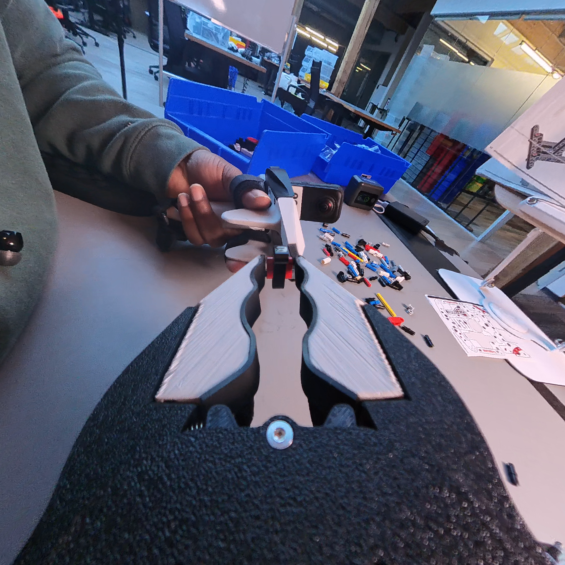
Input: Distance of pixel (500, 66) from the lens? A rough figure will do. Reply in plain English.
Output: I'd say 3.7 metres.
Input: Distance of pixel (45, 297) from the lens? A rough figure will do. Reply in plain English.
Output: I'd say 0.2 metres.
Input: Distance of pixel (215, 208) from the lens? A rough figure will do. Reply in plain English.
Output: I'd say 0.2 metres.
Input: Distance of pixel (241, 10) from the lens? A rough figure will do. Reply in plain English.
Output: I'd say 1.8 metres.
